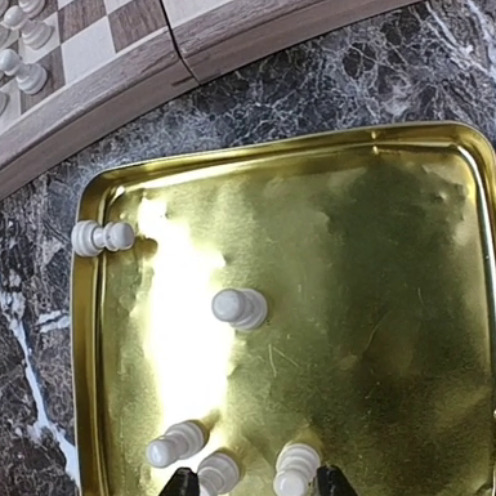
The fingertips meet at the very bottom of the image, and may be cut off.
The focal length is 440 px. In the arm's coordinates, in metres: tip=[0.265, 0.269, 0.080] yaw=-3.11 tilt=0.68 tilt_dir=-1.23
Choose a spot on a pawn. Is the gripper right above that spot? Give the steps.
Pawn: pixel (36, 32)
Going straight down, the gripper lands at: (300, 433)
Offset right in the picture: about -0.128 m
Offset up in the picture: about 0.192 m
Picture right, in the arm's axes = (cos(yaw), sin(yaw)) = (cos(-3.11), sin(-3.11)) = (-1.000, -0.032)
Picture up, in the arm's axes = (-sin(yaw), cos(yaw)) = (0.032, -1.000)
Move = offset right * picture right + offset up * picture up = -0.128 * (-1.000, -0.032) + 0.192 * (0.032, -1.000) = (0.134, -0.188) m
New position = tip + move = (0.265, 0.269) + (0.134, -0.188) = (0.399, 0.081) m
Length of the move = sqrt(0.134^2 + (-0.188)^2) = 0.231 m
Lined up (within 0.02 m)? 0.231 >= 0.02, so no
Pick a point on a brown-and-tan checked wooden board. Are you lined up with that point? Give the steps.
Brown-and-tan checked wooden board: pixel (119, 10)
Going straight down, the gripper lands at: (300, 433)
Offset right in the picture: about -0.079 m
Offset up in the picture: about 0.194 m
Picture right, in the arm's axes = (cos(yaw), sin(yaw)) = (cos(-3.11), sin(-3.11)) = (-1.000, -0.032)
Picture up, in the arm's axes = (-sin(yaw), cos(yaw)) = (0.032, -1.000)
Move = offset right * picture right + offset up * picture up = -0.079 * (-1.000, -0.032) + 0.194 * (0.032, -1.000) = (0.085, -0.191) m
New position = tip + move = (0.265, 0.269) + (0.085, -0.191) = (0.350, 0.078) m
Length of the move = sqrt(0.085^2 + (-0.191)^2) = 0.209 m
Lined up (within 0.02 m)? 0.209 >= 0.02, so no
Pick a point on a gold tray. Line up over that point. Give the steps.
Gold tray: pixel (371, 235)
Going straight down, the gripper lands at: (300, 433)
Offset right in the picture: about 0.029 m
Offset up in the picture: about 0.074 m
Picture right, in the arm's axes = (cos(yaw), sin(yaw)) = (cos(-3.11), sin(-3.11)) = (-1.000, -0.032)
Picture up, in the arm's axes = (-sin(yaw), cos(yaw)) = (0.032, -1.000)
Move = offset right * picture right + offset up * picture up = 0.029 * (-1.000, -0.032) + 0.074 * (0.032, -1.000) = (-0.027, -0.075) m
New position = tip + move = (0.265, 0.269) + (-0.027, -0.075) = (0.238, 0.194) m
Length of the move = sqrt((-0.027)^2 + (-0.075)^2) = 0.080 m
Lined up to begin with (within 0.02 m)? 0.080 >= 0.02, so no
